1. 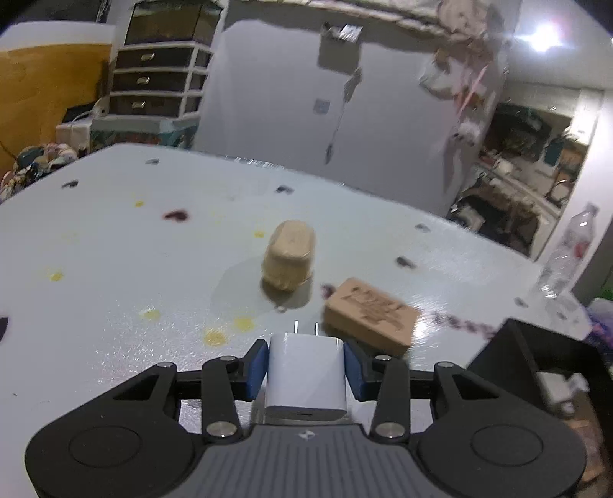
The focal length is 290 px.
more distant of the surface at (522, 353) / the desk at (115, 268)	the desk at (115, 268)
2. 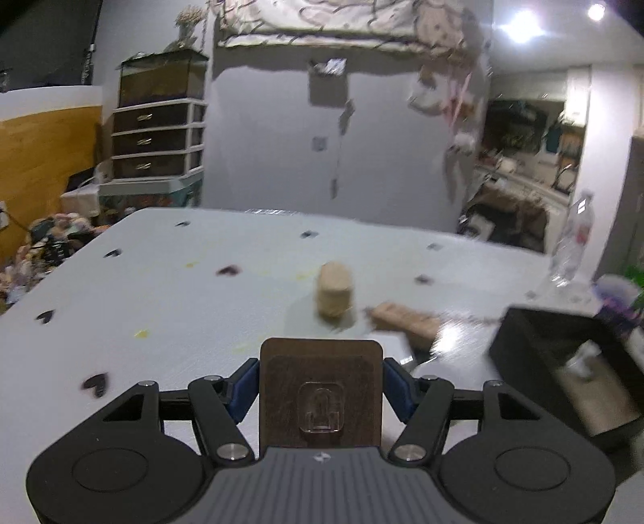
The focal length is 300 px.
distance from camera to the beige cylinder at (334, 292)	318 millimeters
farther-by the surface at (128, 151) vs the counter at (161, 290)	489 millimeters
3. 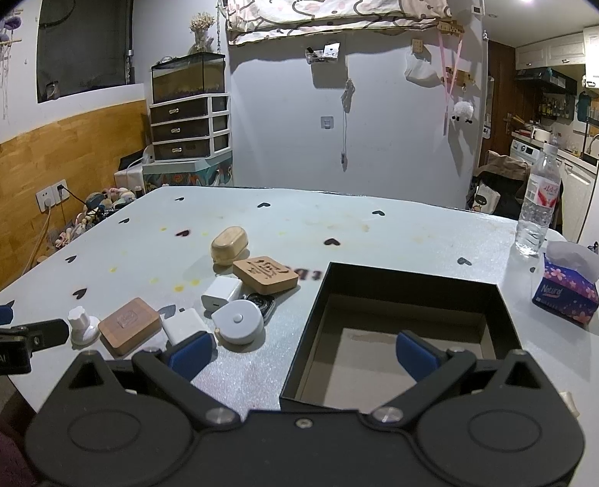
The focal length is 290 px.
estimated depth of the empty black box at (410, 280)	288 millimeters
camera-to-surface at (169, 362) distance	86 millimeters
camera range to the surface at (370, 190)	1233 millimeters
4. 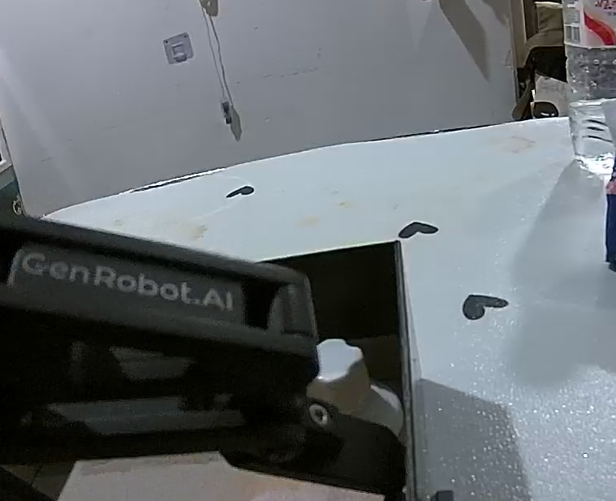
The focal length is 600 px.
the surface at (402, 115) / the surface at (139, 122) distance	549 millimeters
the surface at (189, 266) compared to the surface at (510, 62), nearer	the surface at (189, 266)
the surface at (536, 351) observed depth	261 millimeters
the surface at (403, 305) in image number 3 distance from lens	303 millimeters
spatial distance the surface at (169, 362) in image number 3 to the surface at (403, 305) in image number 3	273 millimeters
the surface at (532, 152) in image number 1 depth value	2032 millimeters
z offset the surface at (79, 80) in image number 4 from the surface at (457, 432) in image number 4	989 millimeters
